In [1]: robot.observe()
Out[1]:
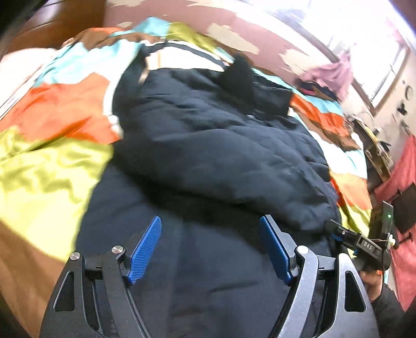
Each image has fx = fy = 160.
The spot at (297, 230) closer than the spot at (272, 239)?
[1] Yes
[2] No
[2] No
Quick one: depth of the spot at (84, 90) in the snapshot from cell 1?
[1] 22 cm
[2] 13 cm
[1] 22 cm
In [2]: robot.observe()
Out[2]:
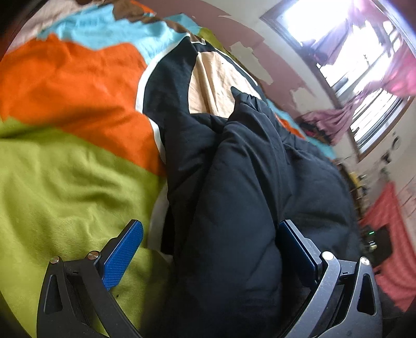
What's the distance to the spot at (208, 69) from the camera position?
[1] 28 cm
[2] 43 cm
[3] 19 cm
[1] 28 cm
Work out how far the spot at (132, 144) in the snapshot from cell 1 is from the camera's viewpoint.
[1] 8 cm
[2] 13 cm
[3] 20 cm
[3] 20 cm
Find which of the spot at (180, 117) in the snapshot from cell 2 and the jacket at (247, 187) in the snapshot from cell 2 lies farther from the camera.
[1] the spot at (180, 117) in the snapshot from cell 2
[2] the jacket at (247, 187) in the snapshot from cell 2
[1] the spot at (180, 117) in the snapshot from cell 2
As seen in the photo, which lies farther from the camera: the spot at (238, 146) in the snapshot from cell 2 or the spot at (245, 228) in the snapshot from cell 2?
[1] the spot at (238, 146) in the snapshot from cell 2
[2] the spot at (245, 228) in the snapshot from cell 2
[1] the spot at (238, 146) in the snapshot from cell 2
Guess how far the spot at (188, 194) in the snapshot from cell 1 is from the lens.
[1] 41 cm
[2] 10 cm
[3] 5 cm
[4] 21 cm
[4] 21 cm
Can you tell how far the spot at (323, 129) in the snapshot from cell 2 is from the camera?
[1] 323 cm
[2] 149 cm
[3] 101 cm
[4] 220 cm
[3] 101 cm
